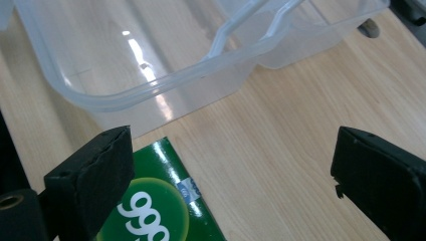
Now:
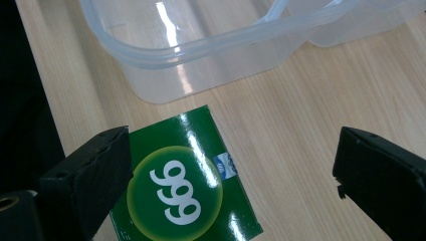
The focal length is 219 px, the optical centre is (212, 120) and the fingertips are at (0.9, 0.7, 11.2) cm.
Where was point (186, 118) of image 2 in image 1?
[153, 149]
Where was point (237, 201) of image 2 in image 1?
[204, 222]
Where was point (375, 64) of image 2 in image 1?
[324, 78]
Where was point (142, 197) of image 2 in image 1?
[111, 232]
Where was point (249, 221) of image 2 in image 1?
[217, 239]
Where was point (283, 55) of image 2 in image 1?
[240, 80]
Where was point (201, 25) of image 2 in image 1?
[163, 62]
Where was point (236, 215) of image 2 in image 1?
[204, 236]
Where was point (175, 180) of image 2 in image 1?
[142, 210]
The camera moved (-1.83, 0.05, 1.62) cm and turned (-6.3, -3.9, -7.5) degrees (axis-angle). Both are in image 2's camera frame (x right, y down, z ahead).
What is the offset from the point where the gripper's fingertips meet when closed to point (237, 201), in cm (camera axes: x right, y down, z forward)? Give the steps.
Match in image 1: (204, 222)
Lens distortion: small
With the camera's turn undone = (204, 222) rotated by (6.3, 3.9, 7.5) degrees = (208, 193)
Disparity in x = 208 - 237 = -29 px
Pixels from centre = 208 - 212 = -4 px
Depth = (focal length · move right - pixels from centre · move ahead) / disparity = (219 · (-1.83) - (-4) · 1.62) / (-29) = (-400.77 - (-6.48)) / (-29) = -394.29 / (-29) = 13.6 cm
Right of the camera = (x - centre x) · depth / focal length = (237 - 212) · 13.6 / 219 = 1.6 cm
Down from the camera = (y - centre y) · depth / focal length = (201 - 120) · 13.6 / 219 = 5.0 cm
Offset = (right, down, depth) - fingertips = (1.6, 5.0, 13.6) - (0.9, 0.7, 11.2) = (0.7, 4.3, 2.4) cm
Between the fingers? no
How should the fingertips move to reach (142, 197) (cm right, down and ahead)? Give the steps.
Match in image 1: (111, 232)
Lens distortion: small
With the camera's turn undone = (111, 232) rotated by (6.3, 3.9, 7.5) degrees = (121, 189)
Disparity in x = 121 - 142 = -21 px
Pixels from centre = 121 - 212 = -91 px
Depth = (focal length · move right - pixels from centre · move ahead) / disparity = (219 · (-1.83) - (-91) · 1.62) / (-21) = (-400.77 - (-147.42)) / (-21) = -253.35 / (-21) = 12.1 cm
Right of the camera = (x - centre x) · depth / focal length = (142 - 212) · 12.1 / 219 = -3.9 cm
Down from the camera = (y - centre y) · depth / focal length = (197 - 120) · 12.1 / 219 = 4.3 cm
Offset = (right, down, depth) - fingertips = (-3.9, 4.3, 12.1) - (0.9, 0.7, 11.2) = (-4.8, 3.6, 0.9) cm
Between the fingers? no
